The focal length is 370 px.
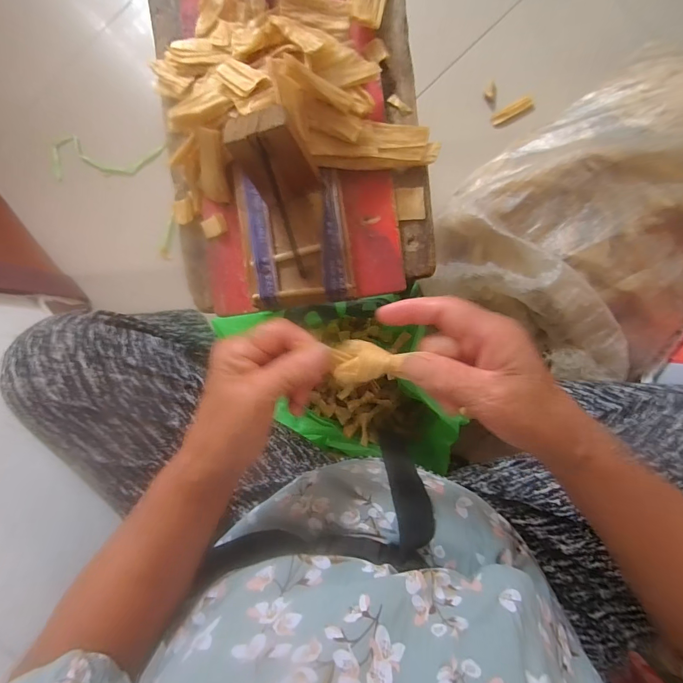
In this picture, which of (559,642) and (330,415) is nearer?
(559,642)

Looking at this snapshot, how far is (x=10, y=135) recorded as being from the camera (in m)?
0.856

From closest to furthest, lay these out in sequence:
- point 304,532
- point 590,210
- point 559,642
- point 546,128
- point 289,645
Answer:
point 289,645 < point 559,642 < point 304,532 < point 590,210 < point 546,128

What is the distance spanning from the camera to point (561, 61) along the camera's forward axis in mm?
720

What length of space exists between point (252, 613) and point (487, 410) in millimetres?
189

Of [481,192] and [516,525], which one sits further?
[481,192]

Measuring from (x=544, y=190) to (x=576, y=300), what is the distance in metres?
0.162

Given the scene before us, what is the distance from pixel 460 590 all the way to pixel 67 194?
3.453 feet

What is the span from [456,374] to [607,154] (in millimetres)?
492

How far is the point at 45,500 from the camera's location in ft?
1.545

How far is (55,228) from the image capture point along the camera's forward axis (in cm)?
85.9

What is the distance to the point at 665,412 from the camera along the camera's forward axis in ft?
1.187

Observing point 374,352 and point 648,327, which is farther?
point 648,327

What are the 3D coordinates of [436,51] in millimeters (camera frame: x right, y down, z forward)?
(187, -566, 727)

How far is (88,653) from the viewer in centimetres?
23.9

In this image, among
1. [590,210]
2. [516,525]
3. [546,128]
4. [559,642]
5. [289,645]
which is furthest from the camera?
[546,128]

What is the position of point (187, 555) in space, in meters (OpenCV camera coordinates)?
(-0.112, 0.157, 0.272)

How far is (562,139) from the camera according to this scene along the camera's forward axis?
1.877ft

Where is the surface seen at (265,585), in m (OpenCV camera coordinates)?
(-0.050, 0.160, 0.243)

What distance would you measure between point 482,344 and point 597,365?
15.94 inches

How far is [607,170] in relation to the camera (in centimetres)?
50.7

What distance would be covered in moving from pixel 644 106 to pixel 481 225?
0.281 m

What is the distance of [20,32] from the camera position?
2.812ft
